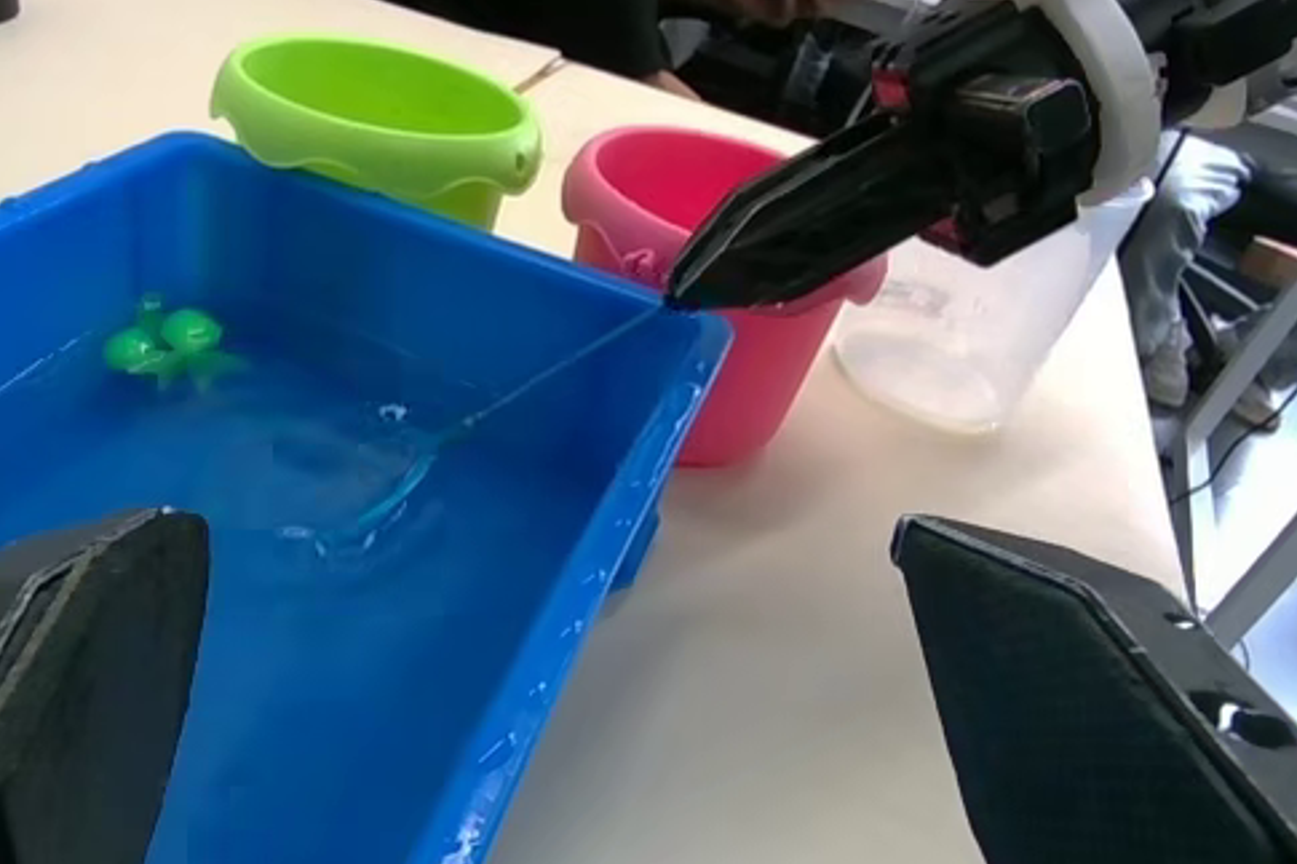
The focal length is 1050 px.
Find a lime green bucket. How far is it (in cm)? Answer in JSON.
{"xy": [359, 92], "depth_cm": 40.6}
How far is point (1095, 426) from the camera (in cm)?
49.5
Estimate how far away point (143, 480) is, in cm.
30.7
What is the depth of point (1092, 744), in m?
0.070
